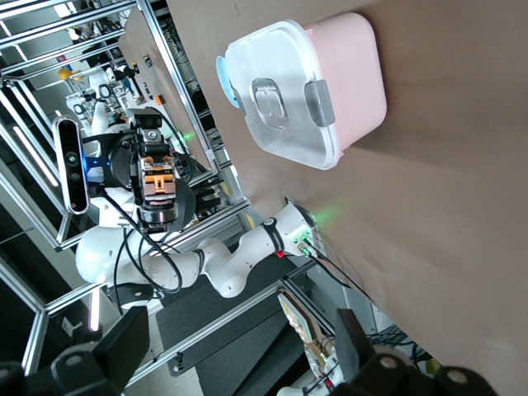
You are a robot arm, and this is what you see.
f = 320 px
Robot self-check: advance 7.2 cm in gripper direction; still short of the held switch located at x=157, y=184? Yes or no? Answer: Yes
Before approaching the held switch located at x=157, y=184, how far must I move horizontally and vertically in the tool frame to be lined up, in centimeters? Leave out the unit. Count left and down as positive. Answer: +8.8, -5.8
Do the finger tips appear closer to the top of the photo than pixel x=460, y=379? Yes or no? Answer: Yes
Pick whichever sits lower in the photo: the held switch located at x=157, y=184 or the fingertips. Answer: The fingertips
